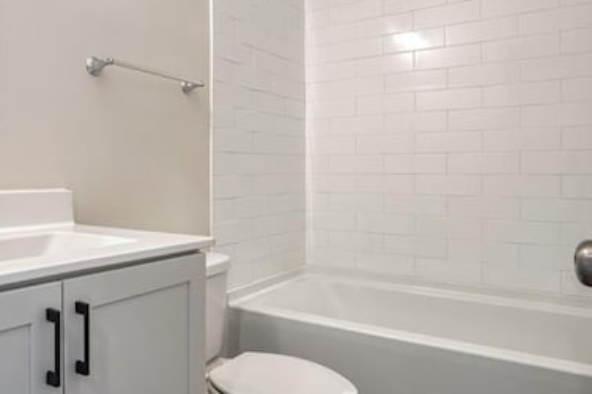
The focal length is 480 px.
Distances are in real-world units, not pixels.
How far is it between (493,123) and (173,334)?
73.1 inches

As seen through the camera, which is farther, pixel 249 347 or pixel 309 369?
pixel 249 347

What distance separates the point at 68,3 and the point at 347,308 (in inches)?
74.7

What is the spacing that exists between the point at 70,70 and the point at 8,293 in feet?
3.06

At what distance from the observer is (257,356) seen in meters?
1.66

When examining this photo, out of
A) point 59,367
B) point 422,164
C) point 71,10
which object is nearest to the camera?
point 59,367

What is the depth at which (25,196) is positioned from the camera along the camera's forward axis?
1.25 m

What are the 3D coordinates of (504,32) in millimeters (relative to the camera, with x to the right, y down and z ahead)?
(927, -746, 2282)

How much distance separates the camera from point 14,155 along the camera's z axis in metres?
1.25

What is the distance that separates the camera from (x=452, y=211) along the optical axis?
243 cm

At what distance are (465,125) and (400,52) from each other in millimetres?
484

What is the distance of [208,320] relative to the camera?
1.60 metres

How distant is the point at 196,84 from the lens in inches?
73.7

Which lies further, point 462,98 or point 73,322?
point 462,98

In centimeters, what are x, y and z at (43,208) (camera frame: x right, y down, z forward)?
(-71, 3, 129)

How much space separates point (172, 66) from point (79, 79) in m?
0.45

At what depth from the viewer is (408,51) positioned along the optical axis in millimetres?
2474

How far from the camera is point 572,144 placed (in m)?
2.20

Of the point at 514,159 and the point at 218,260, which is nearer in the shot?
the point at 218,260

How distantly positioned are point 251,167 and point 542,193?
1288 mm

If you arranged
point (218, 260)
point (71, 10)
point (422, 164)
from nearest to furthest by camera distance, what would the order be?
point (71, 10) < point (218, 260) < point (422, 164)

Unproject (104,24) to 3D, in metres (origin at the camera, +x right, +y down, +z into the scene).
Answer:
(-0.64, -0.57, 1.52)

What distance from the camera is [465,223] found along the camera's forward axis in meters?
2.41
